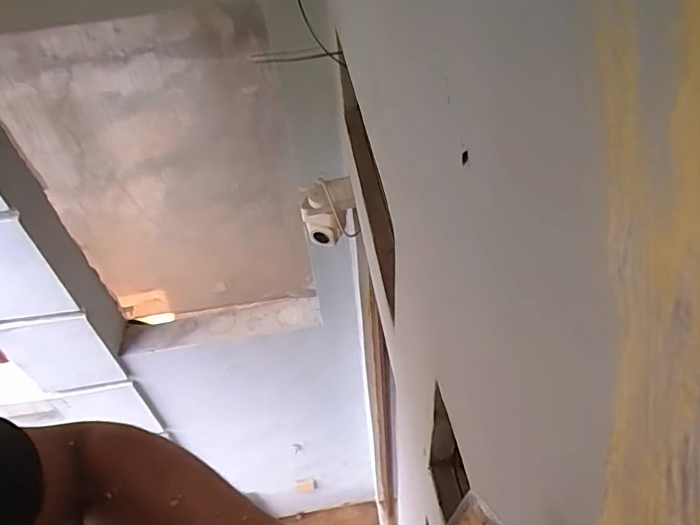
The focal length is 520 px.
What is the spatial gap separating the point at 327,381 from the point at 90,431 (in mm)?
1225

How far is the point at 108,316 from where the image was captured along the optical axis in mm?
1476

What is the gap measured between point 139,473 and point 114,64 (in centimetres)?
215.2

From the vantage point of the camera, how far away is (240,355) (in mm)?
1559

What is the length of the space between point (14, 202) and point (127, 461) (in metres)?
1.05

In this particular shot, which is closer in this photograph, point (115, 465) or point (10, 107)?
point (115, 465)

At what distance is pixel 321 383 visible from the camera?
1562mm

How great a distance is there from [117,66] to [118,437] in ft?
6.88

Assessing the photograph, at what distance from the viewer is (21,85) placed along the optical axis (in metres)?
2.28

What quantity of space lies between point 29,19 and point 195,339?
975 millimetres

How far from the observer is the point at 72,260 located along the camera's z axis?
1.32 m

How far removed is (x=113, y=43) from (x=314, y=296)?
1.28 metres

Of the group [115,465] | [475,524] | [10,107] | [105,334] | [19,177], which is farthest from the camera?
[10,107]

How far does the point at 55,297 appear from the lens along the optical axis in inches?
50.48

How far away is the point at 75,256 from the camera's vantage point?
1.32m

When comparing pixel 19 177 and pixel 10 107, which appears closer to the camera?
pixel 19 177

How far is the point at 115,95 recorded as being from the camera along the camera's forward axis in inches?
87.38

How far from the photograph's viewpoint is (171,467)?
336 mm

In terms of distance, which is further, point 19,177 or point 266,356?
point 266,356

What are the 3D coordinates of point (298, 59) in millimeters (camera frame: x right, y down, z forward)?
(-79, -307, 788)

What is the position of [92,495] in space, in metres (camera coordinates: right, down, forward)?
(-0.158, 0.143, 0.319)

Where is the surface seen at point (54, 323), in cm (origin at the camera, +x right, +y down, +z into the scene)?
(-79.6, 16.4, 140.7)

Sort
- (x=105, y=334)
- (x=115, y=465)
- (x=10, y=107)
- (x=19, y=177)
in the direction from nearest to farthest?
1. (x=115, y=465)
2. (x=19, y=177)
3. (x=105, y=334)
4. (x=10, y=107)
